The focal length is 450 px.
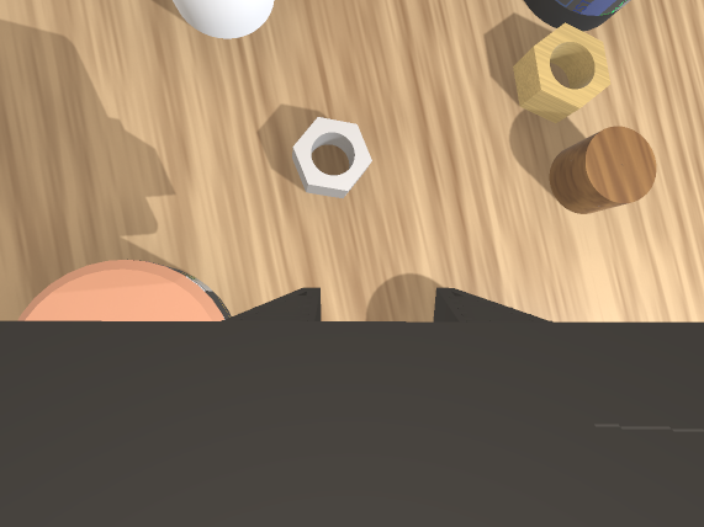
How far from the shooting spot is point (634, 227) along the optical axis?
24.9cm

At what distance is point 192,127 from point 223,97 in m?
0.021

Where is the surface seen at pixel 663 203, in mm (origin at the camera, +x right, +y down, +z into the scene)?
(173, -33, 253)

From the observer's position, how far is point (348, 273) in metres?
0.222

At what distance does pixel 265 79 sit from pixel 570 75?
163mm

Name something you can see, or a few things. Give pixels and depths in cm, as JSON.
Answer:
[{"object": "nut", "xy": [337, 138], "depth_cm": 21.5}, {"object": "cylinder", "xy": [603, 171], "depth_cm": 21.5}]

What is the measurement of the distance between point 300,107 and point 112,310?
12.7 centimetres

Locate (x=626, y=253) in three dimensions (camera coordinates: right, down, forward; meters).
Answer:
(0.149, -0.006, 0.247)

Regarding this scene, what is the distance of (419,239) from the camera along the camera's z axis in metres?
0.229

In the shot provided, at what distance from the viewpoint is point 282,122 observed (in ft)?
0.728

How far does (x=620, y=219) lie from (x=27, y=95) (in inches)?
11.89

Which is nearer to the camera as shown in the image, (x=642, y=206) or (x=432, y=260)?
(x=432, y=260)

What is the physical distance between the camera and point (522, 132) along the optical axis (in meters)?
0.242

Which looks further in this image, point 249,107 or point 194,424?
point 249,107

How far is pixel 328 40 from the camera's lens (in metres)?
0.229

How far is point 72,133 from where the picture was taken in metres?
0.206

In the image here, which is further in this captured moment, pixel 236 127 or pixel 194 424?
pixel 236 127

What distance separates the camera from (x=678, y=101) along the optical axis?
0.849ft
